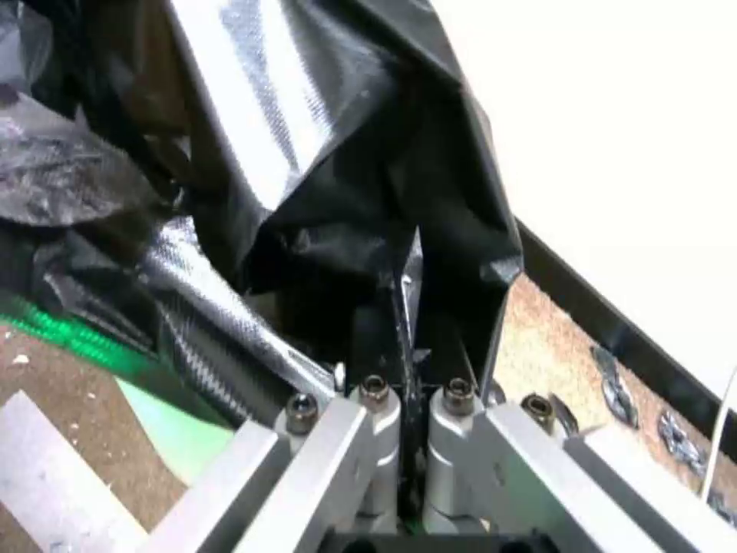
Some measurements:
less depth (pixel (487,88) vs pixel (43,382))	Pixel (43,382).
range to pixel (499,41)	0.49m.
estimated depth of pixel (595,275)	0.57m.
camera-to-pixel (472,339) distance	0.13m.
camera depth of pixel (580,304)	0.61m.
